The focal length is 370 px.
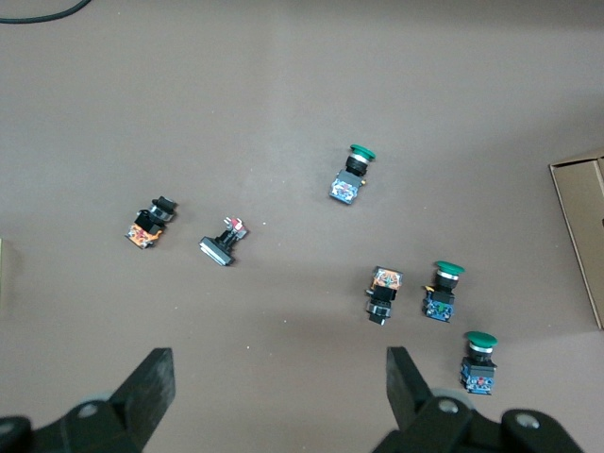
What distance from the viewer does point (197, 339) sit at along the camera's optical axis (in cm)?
54.0

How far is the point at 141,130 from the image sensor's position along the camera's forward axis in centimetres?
53.7

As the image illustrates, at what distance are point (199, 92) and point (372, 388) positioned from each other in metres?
0.50

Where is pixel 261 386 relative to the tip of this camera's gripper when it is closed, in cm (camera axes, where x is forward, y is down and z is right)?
(37.2, 17.4, -5.2)

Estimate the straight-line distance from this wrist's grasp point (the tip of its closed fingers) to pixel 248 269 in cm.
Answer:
37.6

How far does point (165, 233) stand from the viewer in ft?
1.76

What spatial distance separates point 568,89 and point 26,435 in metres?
0.65

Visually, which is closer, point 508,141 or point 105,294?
point 508,141

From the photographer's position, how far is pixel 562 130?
50.8 cm

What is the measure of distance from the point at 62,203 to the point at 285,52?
0.40 meters

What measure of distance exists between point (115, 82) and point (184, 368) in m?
0.44

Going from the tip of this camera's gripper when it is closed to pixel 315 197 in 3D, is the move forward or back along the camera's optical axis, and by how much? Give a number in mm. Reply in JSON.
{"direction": "forward", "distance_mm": 362}

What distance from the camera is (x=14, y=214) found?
1.801 feet

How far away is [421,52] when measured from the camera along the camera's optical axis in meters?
0.52

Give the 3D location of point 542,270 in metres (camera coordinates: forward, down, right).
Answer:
(0.512, 0.060, 0.336)

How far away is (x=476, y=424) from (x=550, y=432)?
0.02 m

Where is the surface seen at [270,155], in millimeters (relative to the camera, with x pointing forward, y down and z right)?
(528, -105, -49)

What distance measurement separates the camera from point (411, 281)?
1.711 feet

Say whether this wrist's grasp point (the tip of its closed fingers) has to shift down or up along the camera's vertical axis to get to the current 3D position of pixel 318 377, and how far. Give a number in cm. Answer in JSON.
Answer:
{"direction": "down", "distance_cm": 15.8}

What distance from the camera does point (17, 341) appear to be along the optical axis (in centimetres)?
55.4

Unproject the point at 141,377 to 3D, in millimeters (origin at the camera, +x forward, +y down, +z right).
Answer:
(126, 52, -57)

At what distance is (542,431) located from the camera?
91 mm

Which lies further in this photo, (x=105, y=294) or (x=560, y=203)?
(x=105, y=294)

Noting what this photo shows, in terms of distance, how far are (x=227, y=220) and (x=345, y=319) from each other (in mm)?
221
